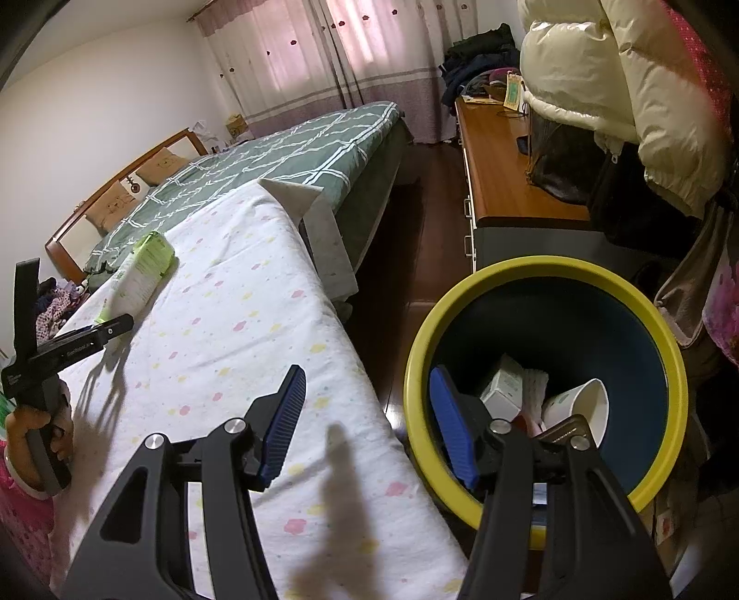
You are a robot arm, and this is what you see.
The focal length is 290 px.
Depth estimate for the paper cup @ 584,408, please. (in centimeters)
21.9 cm
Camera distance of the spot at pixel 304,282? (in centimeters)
21.1 cm
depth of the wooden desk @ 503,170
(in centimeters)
61.7 cm
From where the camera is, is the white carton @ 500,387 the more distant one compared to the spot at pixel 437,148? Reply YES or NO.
NO
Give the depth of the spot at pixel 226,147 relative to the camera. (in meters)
2.672 m
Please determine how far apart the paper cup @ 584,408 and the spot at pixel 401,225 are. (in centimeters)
154.5 cm
